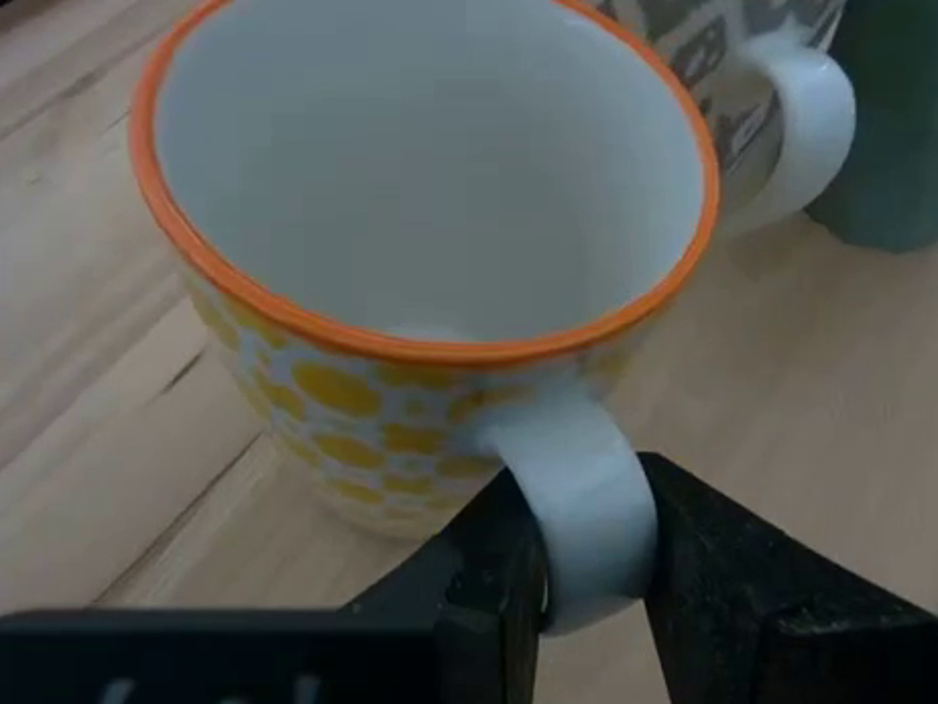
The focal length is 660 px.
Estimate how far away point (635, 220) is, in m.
0.120
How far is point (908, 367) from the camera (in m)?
0.274
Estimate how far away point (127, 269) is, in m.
0.250
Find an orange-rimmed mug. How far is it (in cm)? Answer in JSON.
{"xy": [424, 165], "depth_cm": 14.0}
